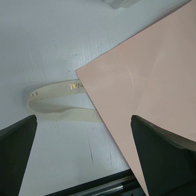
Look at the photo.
- what's the side-to-side gap from the fingers to the cream ribbon @ (58, 89)
- 4.5 cm to the left
- Moving forward 26 cm along where it's aimed, does the hand stay short of the cream ribbon @ (58, 89)?
- nope
